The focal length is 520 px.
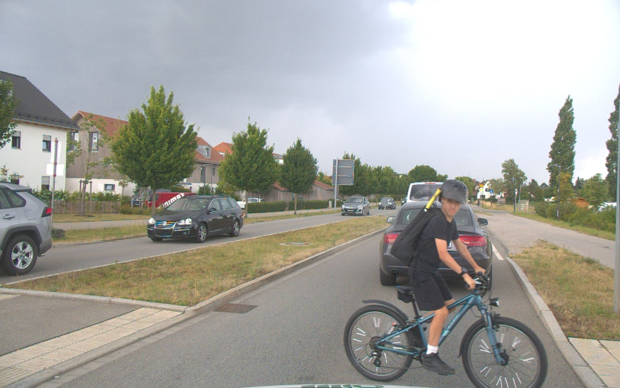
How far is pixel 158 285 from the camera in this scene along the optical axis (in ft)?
27.3

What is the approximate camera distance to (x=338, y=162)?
6090cm

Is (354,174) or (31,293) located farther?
(354,174)

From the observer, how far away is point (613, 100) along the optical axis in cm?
7152

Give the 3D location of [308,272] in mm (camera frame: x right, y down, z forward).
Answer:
(-135, 1534, 10264)

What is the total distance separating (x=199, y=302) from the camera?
706 cm

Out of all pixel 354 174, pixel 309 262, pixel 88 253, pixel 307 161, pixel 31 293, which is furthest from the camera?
pixel 354 174

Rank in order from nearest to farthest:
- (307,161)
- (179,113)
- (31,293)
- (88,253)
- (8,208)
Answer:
(31,293)
(8,208)
(88,253)
(179,113)
(307,161)

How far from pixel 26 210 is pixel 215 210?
765 cm

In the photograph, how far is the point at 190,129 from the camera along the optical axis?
89.0 feet

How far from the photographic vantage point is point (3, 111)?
16161 mm

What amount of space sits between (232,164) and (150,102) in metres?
11.1

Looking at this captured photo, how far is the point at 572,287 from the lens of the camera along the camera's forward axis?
26.7 feet

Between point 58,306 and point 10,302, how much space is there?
2.56 ft

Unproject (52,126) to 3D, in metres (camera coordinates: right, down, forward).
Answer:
(-19.20, -4.48, 38.15)

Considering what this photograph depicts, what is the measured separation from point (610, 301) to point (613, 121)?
7496cm

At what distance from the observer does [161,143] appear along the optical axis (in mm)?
26166

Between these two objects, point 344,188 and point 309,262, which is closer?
point 309,262

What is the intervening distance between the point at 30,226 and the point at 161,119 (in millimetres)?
17234

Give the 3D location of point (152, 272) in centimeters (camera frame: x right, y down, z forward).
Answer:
(-294, 141, 946)

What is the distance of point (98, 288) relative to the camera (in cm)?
784

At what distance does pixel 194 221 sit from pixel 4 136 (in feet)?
23.1

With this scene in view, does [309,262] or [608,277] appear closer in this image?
[608,277]
